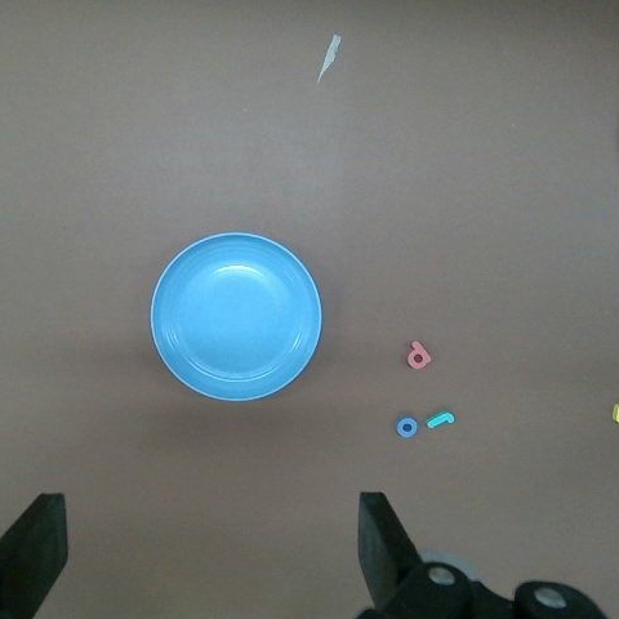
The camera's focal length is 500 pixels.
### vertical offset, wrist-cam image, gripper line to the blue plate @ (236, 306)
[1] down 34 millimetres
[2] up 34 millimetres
[2] up 34 millimetres

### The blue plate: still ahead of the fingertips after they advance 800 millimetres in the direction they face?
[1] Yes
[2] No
[2] No

